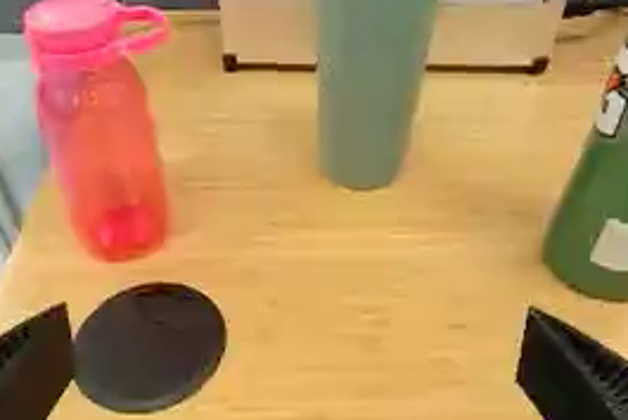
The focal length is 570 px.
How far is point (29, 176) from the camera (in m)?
0.90
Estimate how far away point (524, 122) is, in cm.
52.4
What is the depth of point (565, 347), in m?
0.15
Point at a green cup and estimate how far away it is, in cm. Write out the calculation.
Position in the image: (363, 24)
Edge pixels: (318, 66), (423, 66)
Size in the image = 423 − 318 = 105 px
Real size ≈ 7.1 cm
Depth = focal length × real size ÷ size in the image = 570 × 7.1 ÷ 105 = 38.5 cm
